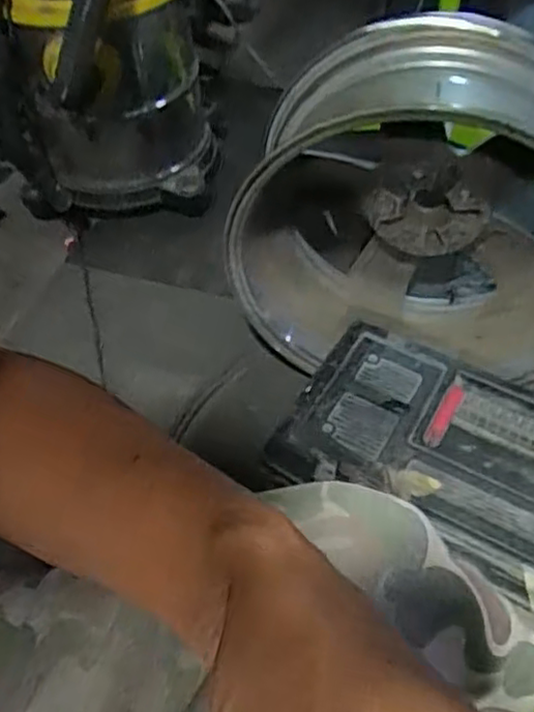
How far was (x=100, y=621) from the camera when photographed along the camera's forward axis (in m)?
0.292

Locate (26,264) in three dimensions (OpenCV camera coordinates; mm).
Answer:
(-473, -181, 1374)

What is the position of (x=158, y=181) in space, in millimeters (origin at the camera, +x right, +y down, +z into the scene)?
(-184, -298, 1176)

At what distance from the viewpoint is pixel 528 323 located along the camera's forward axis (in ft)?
2.885

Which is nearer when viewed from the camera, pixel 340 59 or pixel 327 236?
pixel 340 59

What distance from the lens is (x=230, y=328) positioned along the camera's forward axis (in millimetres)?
1028

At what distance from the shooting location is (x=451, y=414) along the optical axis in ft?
2.199

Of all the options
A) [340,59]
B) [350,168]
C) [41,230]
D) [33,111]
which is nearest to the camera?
[340,59]

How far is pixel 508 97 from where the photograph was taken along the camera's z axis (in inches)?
27.57

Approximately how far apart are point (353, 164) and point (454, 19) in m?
0.225

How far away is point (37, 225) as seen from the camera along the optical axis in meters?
1.323

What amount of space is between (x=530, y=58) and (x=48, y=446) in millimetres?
665

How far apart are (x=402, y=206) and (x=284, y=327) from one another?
21.2 centimetres

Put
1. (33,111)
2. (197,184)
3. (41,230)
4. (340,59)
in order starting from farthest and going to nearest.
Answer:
(41,230) → (197,184) → (33,111) → (340,59)

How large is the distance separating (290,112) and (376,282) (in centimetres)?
28.7

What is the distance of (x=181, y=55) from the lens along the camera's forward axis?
1.099 metres

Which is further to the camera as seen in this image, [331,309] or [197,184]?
[197,184]

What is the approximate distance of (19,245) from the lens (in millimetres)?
1358

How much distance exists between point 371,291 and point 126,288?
15.47 inches

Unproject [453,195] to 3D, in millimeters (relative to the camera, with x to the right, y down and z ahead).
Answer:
(228, -196, 829)

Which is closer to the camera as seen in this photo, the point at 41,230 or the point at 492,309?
the point at 492,309

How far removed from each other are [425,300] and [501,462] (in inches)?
17.18

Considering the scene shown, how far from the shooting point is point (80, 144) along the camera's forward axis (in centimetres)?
111.2
